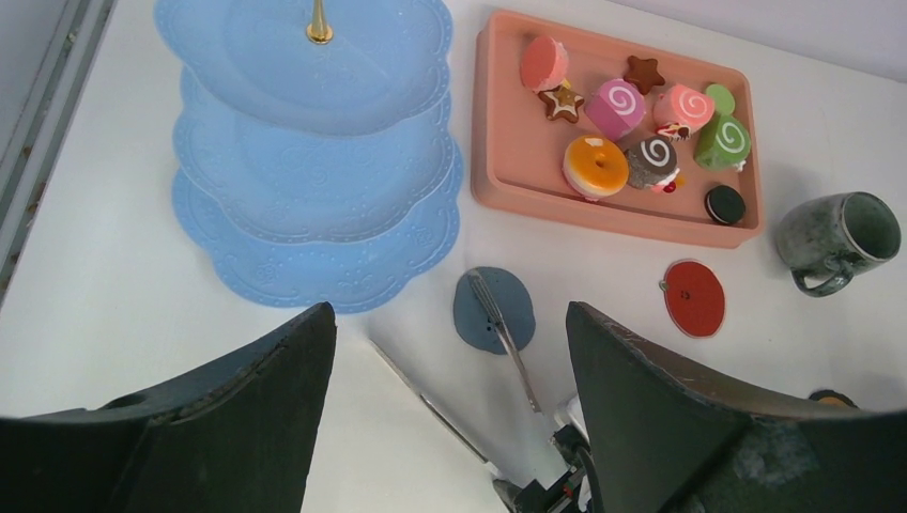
Q: If the robot shifts sideways to the camera's right, does it go away from or toward the orange-topped pastry?
A: toward
Q: If we cropped this photo down to only its left half, would the orange-topped pastry still be in it?
A: no
Q: If held right in front of the wrist camera, which would block more of the view, the pink tray seen at <521, 141> or the orange-topped pastry?
A: the pink tray
Q: Lit by the same flash from equal distance, which of the orange-topped pastry or the pink tray seen at <521, 141> would block more of the light?
A: the pink tray
